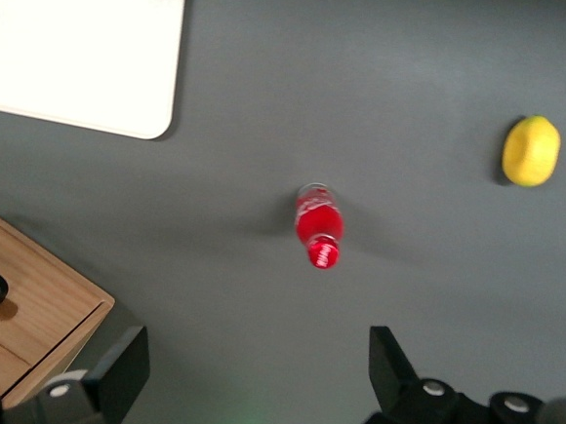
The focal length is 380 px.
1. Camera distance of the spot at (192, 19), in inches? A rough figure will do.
18 inches
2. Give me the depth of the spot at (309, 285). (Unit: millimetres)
556 millimetres
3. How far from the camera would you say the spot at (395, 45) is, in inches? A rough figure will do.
18 inches
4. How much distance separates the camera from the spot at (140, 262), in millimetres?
559 millimetres
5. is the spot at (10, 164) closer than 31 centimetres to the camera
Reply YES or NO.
NO
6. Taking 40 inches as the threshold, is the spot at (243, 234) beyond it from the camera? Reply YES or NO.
NO
